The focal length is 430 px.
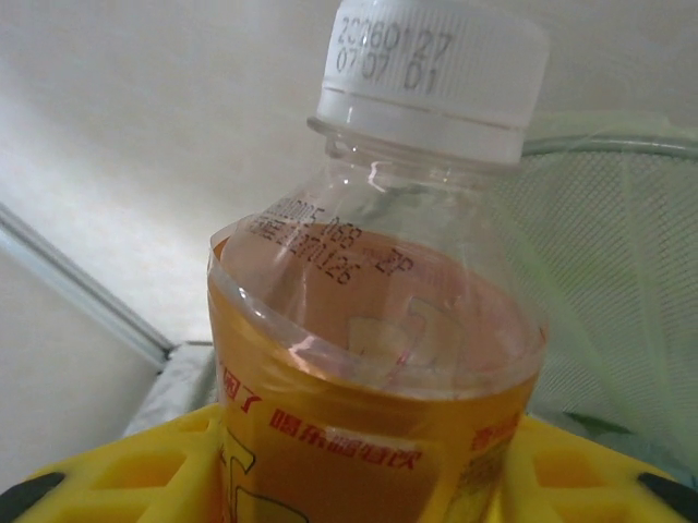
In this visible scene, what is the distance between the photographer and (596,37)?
0.23m

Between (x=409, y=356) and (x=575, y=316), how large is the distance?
260mm

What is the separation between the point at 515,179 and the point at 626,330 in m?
0.12

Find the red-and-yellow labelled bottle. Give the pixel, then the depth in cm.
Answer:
[382,360], 6.0 cm

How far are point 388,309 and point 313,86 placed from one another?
271 mm

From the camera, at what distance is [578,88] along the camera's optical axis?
0.830 feet

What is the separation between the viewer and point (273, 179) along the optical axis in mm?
387

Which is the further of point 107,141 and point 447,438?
point 107,141

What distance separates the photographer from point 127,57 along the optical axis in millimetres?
329

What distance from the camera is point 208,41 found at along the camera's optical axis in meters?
0.30

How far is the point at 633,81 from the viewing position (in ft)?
0.79

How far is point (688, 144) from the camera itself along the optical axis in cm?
17.1

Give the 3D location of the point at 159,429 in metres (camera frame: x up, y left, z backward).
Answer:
(-0.030, 0.034, -0.077)

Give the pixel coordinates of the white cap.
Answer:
(435,64)

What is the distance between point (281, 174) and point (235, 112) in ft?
0.21

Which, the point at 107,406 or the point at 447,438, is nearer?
the point at 447,438

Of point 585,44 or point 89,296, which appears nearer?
point 585,44

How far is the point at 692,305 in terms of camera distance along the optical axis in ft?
0.68

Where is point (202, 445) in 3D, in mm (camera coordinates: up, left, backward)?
(-30, 25, -72)
